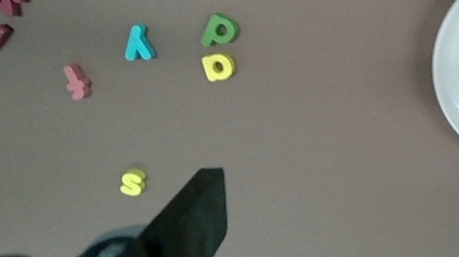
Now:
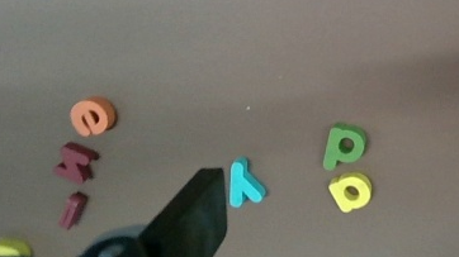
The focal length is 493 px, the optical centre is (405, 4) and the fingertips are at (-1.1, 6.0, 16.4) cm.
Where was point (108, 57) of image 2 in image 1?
out of view
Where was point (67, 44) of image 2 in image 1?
out of view
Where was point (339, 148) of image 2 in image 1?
[215, 31]
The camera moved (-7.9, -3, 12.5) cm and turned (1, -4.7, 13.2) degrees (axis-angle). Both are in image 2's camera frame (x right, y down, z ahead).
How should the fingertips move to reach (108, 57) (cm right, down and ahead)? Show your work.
Match in image 1: out of view, so can't triangulate
Estimated depth ~ 32.3 cm
Right of the camera ~ -19.7 cm
Down from the camera ~ 3.5 cm
Offset = (right, down, depth) - fingertips = (-19.7, 3.5, 32.3) - (-1.1, 6.0, 16.4) = (-18.6, -2.5, 15.9) cm
Between the fingers? no
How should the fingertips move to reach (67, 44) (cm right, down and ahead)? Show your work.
Match in image 1: out of view, so can't triangulate
Estimated depth ~ 32.3 cm
Right of the camera ~ -22.4 cm
Down from the camera ~ 2.7 cm
Offset = (right, down, depth) - fingertips = (-22.4, 2.7, 32.3) - (-1.1, 6.0, 16.4) = (-21.3, -3.3, 15.9) cm
Between the fingers? no
